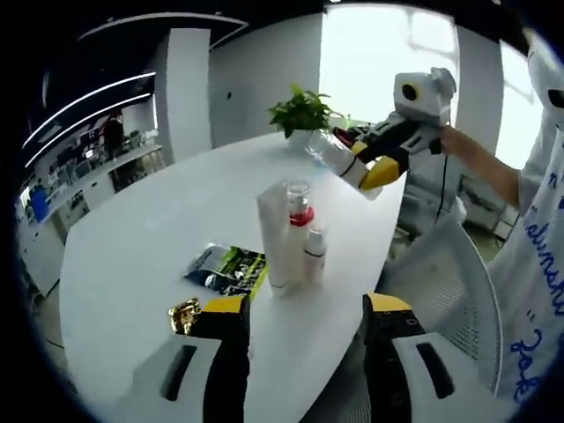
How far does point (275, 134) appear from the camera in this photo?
149.7cm

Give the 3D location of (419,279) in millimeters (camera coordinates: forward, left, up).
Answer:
(239, -186, -98)

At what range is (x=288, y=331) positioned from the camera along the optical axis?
0.23 m

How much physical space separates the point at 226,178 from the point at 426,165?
4.325ft

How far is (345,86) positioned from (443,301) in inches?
99.42

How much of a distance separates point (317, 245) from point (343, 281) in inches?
4.45

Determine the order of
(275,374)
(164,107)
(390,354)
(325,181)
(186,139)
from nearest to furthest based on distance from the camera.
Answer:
(390,354) → (275,374) → (325,181) → (164,107) → (186,139)

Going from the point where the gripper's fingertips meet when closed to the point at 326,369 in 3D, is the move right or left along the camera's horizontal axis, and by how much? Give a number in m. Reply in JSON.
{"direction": "right", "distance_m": 0.037}

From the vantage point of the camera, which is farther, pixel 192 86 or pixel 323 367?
pixel 192 86

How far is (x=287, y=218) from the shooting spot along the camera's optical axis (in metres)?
0.23

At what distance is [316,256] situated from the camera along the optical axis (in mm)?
257

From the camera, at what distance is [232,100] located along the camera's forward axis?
2560 mm

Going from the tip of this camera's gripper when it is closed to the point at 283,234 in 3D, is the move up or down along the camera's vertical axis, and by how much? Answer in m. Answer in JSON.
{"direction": "up", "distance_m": 0.030}

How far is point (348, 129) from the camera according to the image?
127.9 centimetres

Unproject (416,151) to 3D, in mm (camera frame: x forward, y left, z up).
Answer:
(175, -132, 76)

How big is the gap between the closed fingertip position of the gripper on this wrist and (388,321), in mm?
68

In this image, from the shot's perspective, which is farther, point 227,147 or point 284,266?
point 227,147

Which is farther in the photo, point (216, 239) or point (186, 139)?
point (186, 139)

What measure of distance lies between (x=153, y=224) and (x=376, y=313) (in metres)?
0.59

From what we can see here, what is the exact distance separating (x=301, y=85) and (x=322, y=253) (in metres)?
2.61

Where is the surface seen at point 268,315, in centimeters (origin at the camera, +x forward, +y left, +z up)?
(25.5, 5.0, -15.1)

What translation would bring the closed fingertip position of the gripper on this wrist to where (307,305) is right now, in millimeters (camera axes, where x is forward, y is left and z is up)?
(150, -14, -90)

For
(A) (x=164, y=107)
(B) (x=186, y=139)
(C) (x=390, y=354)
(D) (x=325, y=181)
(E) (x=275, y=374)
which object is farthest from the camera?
(B) (x=186, y=139)

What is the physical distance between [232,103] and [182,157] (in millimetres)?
1232

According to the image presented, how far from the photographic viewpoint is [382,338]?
6.2 cm

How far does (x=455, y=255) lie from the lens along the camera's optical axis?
19.2 centimetres

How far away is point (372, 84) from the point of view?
5.766 ft
